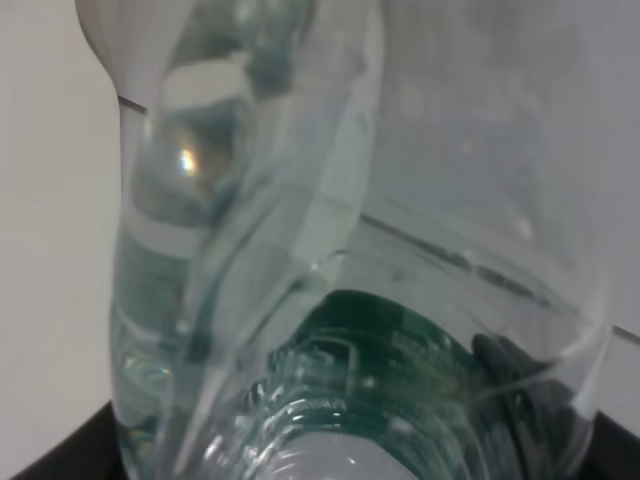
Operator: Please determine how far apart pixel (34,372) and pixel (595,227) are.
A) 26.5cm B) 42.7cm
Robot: A
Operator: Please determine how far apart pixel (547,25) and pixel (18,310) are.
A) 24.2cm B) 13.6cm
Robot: A
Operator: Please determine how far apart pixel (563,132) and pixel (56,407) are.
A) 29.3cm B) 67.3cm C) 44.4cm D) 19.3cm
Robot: A
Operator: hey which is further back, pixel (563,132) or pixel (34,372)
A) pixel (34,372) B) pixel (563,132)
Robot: A
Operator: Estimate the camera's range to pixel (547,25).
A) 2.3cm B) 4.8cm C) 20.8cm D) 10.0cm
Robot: C
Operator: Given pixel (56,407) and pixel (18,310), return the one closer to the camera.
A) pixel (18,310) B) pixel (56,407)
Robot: A
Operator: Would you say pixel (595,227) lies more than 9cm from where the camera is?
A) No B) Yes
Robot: B
